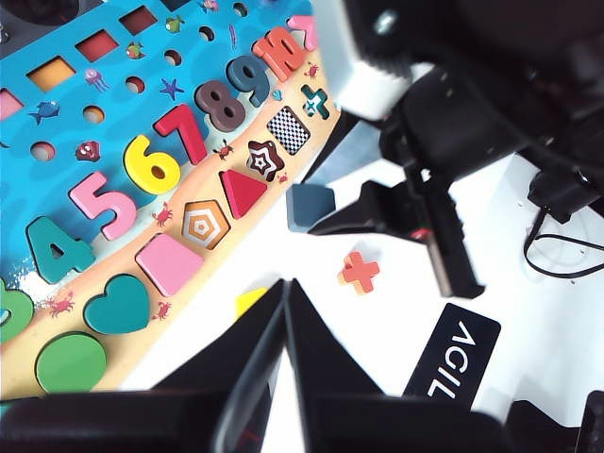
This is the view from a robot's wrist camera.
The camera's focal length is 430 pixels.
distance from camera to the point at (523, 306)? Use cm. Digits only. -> 46.3
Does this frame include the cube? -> yes
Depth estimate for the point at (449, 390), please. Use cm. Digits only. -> 39.0
